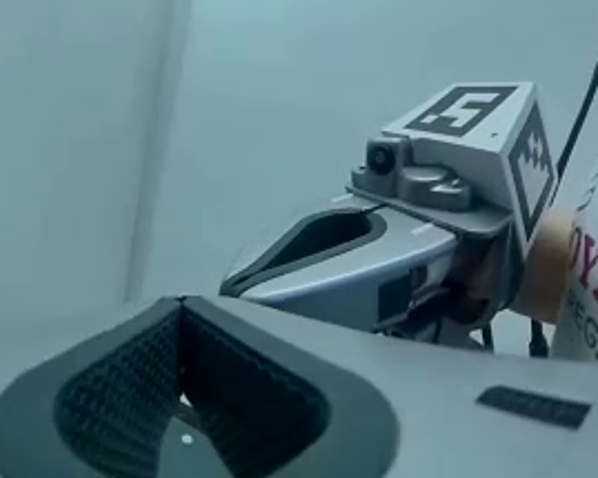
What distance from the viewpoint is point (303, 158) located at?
0.954 meters

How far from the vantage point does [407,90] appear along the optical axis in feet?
2.804

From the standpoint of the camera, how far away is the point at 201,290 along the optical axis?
1121 mm

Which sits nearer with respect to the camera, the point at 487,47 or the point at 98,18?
the point at 98,18

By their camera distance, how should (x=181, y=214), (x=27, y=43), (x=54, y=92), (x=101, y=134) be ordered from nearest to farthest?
(x=27, y=43) < (x=54, y=92) < (x=101, y=134) < (x=181, y=214)

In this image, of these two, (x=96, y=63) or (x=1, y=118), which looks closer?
(x=1, y=118)

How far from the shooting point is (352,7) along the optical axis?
81.6cm

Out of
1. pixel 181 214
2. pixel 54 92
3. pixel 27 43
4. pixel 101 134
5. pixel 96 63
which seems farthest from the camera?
pixel 181 214

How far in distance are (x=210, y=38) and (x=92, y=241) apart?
764 mm

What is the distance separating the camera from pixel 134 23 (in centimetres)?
77.9

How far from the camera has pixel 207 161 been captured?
1.008 metres

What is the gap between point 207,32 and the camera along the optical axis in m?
0.899

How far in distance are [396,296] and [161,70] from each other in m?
1.098

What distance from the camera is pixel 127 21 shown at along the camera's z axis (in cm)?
75.3

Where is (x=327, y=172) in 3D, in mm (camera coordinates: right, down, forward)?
(84, -180, 950)

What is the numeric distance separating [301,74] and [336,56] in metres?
0.111

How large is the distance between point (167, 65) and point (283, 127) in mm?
458

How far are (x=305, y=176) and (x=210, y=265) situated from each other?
1.392 ft

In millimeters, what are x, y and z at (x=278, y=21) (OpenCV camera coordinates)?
(-24, -624, 858)

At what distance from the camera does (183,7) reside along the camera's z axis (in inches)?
34.97

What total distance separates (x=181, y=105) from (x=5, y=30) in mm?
591

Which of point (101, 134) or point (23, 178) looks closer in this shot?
point (23, 178)

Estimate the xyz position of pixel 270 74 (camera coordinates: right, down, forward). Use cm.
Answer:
(-6.4, -47.1, 90.6)
